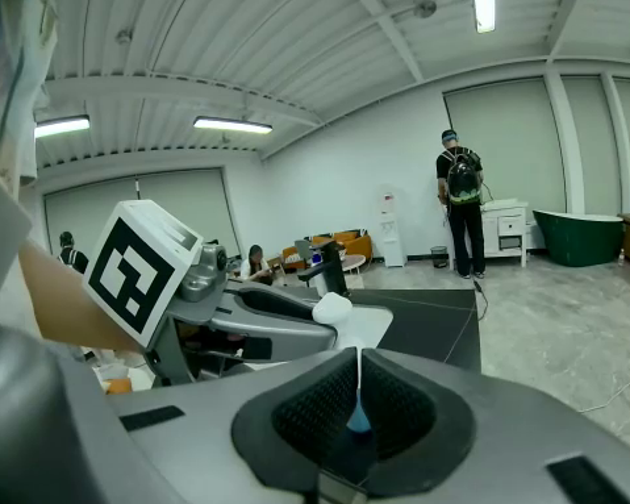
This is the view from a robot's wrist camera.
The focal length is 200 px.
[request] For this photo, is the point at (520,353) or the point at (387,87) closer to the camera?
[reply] point at (520,353)
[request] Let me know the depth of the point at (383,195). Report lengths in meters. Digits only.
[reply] 2.94
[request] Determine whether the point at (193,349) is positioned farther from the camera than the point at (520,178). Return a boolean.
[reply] False
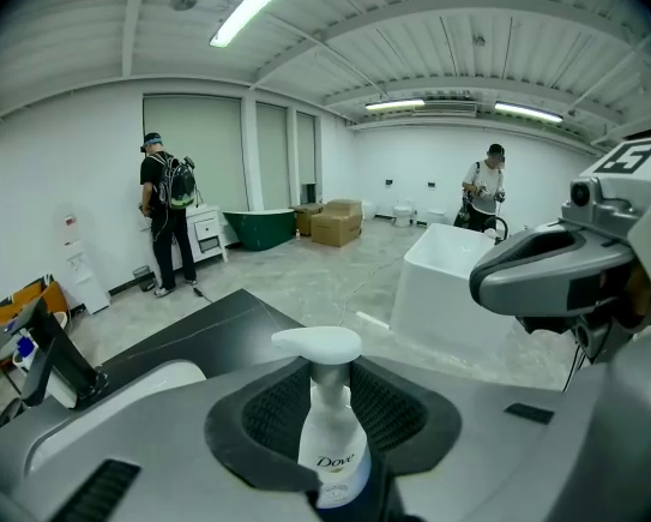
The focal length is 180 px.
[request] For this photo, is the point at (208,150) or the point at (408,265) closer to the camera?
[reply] point at (408,265)
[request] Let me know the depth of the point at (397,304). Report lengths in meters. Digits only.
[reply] 1.25
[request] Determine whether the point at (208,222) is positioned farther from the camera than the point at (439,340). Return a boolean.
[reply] True
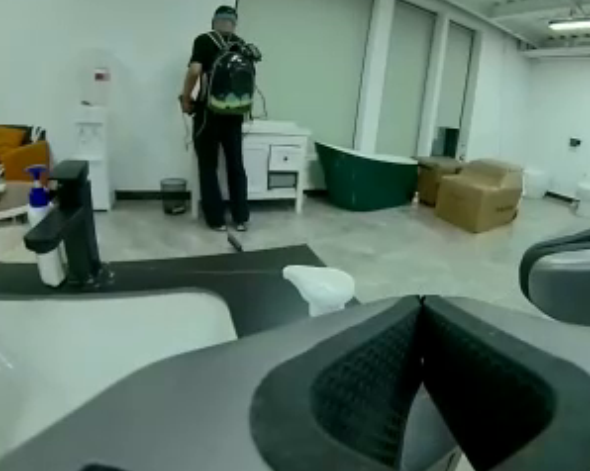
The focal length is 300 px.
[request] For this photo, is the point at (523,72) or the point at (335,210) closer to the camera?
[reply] point at (335,210)
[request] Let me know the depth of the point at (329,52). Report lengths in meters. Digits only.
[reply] 3.21
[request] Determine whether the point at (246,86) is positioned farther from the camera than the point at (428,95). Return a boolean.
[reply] False
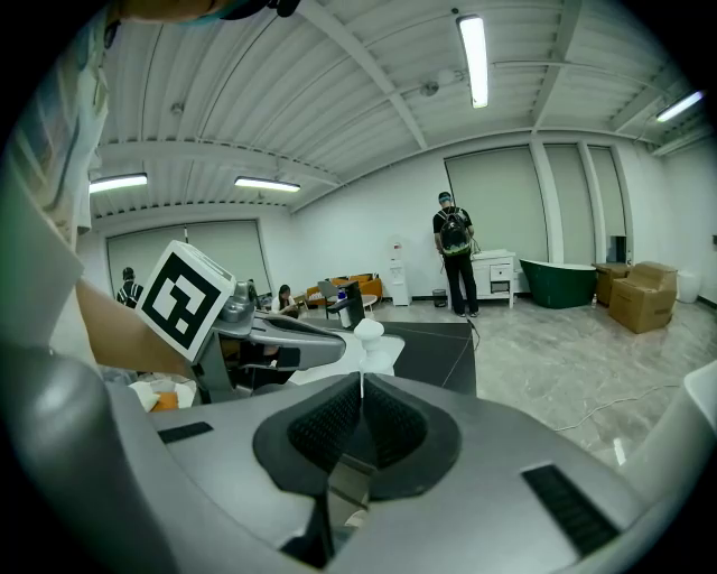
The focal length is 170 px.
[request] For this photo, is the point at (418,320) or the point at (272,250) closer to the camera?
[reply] point at (418,320)
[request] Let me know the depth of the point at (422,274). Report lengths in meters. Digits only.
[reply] 3.23
